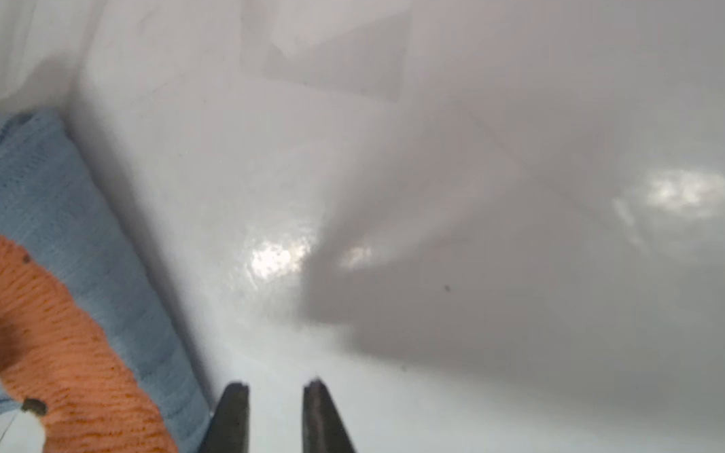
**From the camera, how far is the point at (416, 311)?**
Approximately 10.3 centimeters.

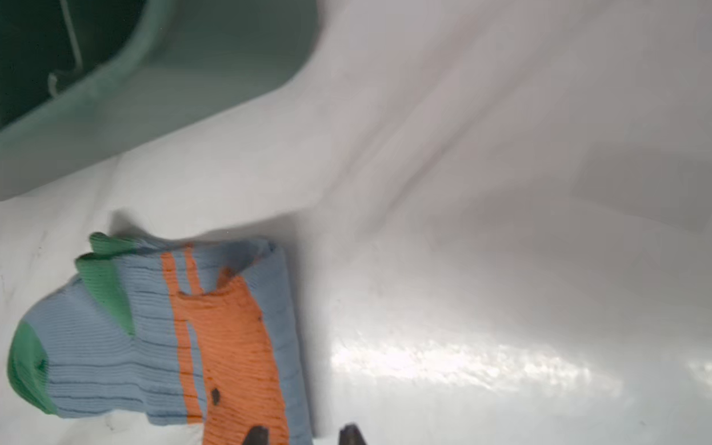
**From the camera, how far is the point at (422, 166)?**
Approximately 14.3 centimeters.

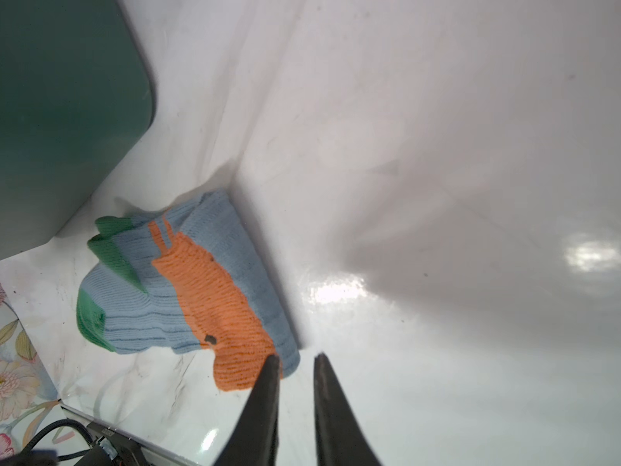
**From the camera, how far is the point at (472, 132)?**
Approximately 8.0 centimeters.

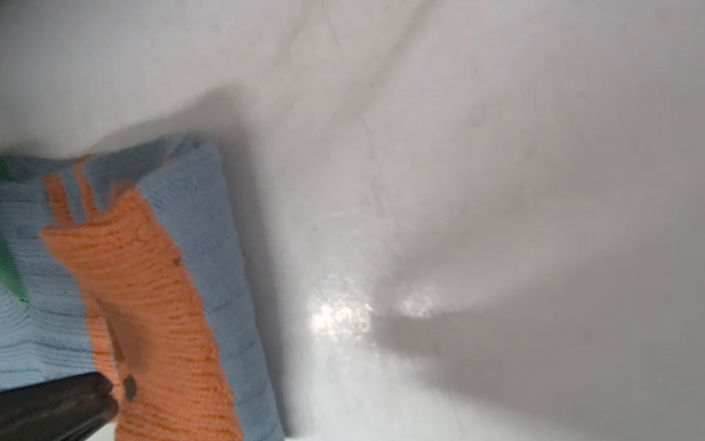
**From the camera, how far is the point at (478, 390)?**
Approximately 10.8 centimeters.

